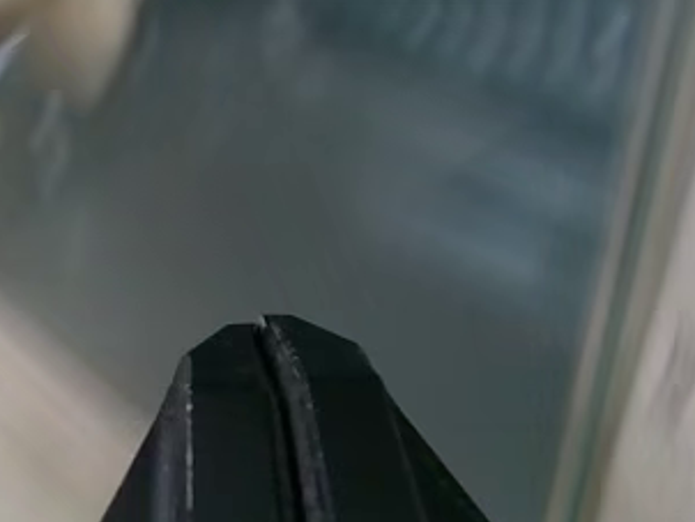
Q1. Can you tell me which is farther away, the surface at (1,362) or the surface at (376,513)?
A1. surface at (1,362)

Q2. what is distance between the surface at (1,362) and the surface at (311,352)
In cm, please. Roughly is fine.
A2. 26

Q3. Find the difference in distance from the camera, the surface at (28,511) versus the surface at (332,346). In cm, please. Roughly is fine.
A3. 18

